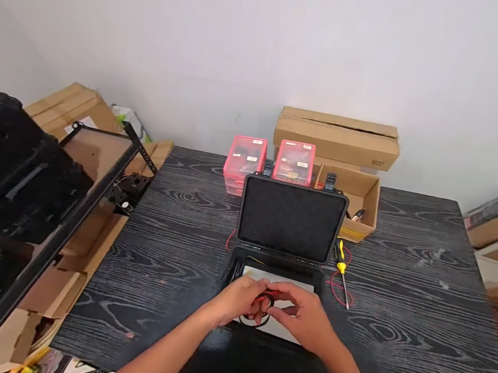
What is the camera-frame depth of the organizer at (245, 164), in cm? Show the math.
Opposite edges: (251, 137), (236, 196)
Physical size across the line of sight ≈ 23.6 cm
Apparent size = √((251 − 236)² + (196 − 137)²) = 61 px
Focal length ≈ 210 px
Depth = focal length × physical size ÷ apparent size = 210 × 23.6 ÷ 61 = 81.2 cm
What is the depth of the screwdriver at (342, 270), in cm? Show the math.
Opposite edges: (337, 238), (347, 309)
Physical size across the line of sight ≈ 22.7 cm
Apparent size = √((347 − 337)² + (309 − 238)²) = 72 px
Depth = focal length × physical size ÷ apparent size = 210 × 22.7 ÷ 72 = 66.2 cm
